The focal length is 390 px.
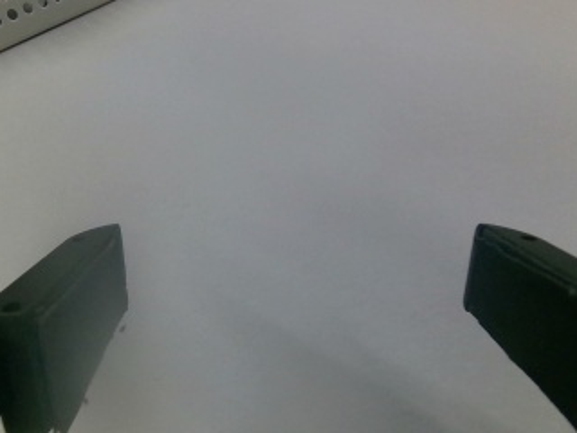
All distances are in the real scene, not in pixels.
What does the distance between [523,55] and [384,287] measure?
8.19 inches

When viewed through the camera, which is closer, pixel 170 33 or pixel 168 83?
pixel 168 83

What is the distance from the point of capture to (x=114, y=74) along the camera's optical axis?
0.284m

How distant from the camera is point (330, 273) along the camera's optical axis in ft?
0.539

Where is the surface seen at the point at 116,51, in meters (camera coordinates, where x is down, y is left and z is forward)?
(-0.135, 0.141, 0.310)

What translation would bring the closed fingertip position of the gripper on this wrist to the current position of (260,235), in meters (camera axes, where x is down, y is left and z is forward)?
(0.002, 0.013, 0.066)

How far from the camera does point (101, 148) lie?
226 millimetres

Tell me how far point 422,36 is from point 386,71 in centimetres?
5.6

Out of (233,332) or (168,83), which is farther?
(168,83)

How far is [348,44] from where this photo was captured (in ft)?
0.957

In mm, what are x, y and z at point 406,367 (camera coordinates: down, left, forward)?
(52, -40, 139)

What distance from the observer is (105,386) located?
0.446ft

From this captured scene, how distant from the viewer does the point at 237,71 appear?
0.905 feet

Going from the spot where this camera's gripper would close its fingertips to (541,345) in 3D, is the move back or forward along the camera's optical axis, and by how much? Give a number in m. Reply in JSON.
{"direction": "back", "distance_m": 0.033}

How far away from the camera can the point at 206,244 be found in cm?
17.6

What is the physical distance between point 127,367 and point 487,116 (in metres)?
0.222

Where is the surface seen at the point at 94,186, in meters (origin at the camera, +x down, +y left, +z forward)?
(-0.016, 0.105, 0.204)

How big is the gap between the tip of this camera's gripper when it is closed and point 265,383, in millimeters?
57

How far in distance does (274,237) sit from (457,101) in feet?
0.469

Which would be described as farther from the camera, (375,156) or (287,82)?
(287,82)

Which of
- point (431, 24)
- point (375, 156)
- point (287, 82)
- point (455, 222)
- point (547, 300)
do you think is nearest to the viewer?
point (547, 300)

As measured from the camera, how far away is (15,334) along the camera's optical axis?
0.057 meters

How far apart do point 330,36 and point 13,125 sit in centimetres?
23.5

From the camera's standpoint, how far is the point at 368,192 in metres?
0.193

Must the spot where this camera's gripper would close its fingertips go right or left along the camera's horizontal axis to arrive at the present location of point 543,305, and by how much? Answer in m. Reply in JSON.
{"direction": "right", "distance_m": 0.048}

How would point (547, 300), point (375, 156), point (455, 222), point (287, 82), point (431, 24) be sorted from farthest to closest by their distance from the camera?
1. point (431, 24)
2. point (287, 82)
3. point (375, 156)
4. point (455, 222)
5. point (547, 300)

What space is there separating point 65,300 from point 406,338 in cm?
11.8
